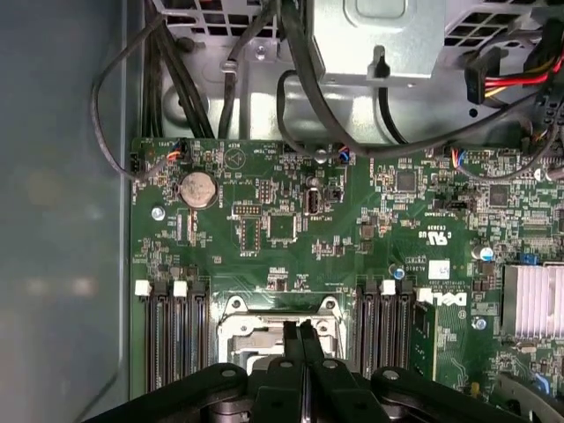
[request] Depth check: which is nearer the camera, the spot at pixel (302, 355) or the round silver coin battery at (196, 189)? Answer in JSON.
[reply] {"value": "spot at pixel (302, 355)"}
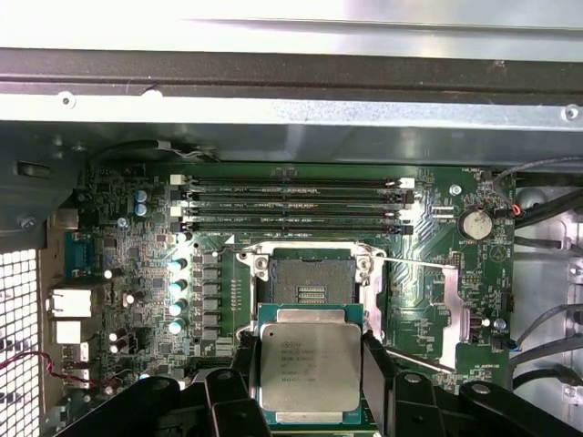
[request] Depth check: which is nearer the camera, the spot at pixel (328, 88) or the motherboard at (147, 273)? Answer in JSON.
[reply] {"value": "spot at pixel (328, 88)"}
